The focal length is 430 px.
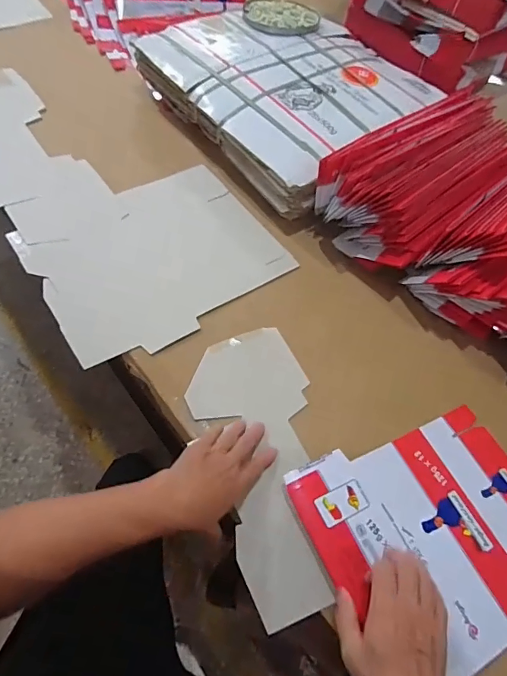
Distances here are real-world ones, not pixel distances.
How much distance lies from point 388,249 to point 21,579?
2.067 ft

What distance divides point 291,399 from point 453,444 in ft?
0.729

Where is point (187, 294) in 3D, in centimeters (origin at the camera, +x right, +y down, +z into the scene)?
(-12.8, -8.5, 83.4)

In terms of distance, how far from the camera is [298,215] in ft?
2.530

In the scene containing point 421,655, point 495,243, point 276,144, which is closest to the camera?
point 421,655

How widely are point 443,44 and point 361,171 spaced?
21.27 inches

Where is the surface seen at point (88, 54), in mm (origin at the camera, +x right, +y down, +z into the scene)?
(-406, -699, 1061)

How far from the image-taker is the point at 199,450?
47.4 cm

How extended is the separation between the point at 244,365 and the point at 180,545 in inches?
25.93

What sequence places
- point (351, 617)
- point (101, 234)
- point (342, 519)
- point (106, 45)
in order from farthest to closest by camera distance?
1. point (106, 45)
2. point (101, 234)
3. point (342, 519)
4. point (351, 617)

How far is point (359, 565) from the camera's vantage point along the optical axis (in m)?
0.461

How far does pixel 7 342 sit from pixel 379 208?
1.228 meters

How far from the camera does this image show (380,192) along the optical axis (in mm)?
627

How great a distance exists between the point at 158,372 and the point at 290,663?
83.9cm

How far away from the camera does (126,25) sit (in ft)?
3.509

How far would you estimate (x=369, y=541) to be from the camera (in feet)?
1.575

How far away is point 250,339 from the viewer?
0.635 meters

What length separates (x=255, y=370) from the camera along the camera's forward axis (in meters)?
0.611

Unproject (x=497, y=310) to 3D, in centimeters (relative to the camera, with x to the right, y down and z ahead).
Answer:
(35.9, -4.1, 63.0)

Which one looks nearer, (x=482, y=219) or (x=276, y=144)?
(x=482, y=219)

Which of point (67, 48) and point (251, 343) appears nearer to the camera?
point (251, 343)

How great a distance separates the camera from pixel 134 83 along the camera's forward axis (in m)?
1.110

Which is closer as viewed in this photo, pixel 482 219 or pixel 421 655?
pixel 421 655
